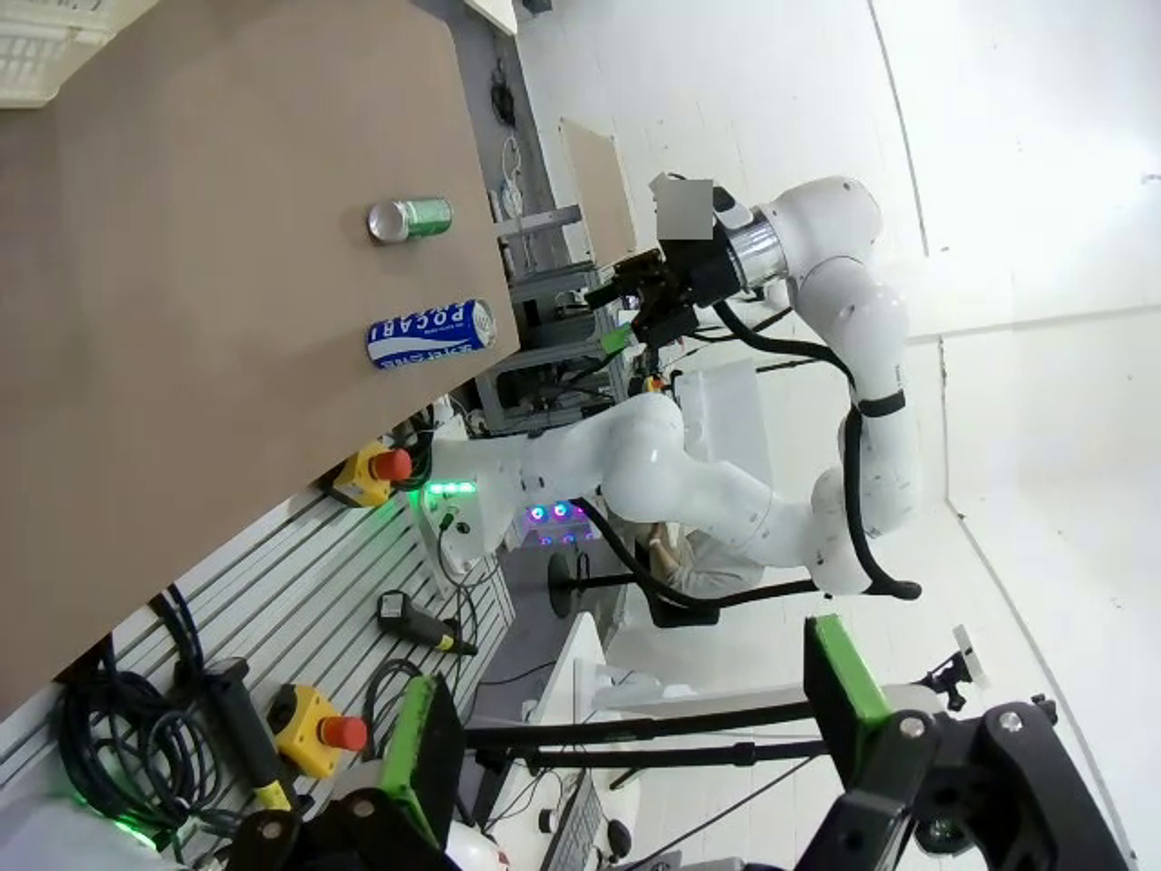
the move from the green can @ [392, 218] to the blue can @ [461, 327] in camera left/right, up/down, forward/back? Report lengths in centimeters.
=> right 9.2 cm / down 13.7 cm / back 4.4 cm
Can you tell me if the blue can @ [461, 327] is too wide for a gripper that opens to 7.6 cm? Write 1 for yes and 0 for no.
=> 0
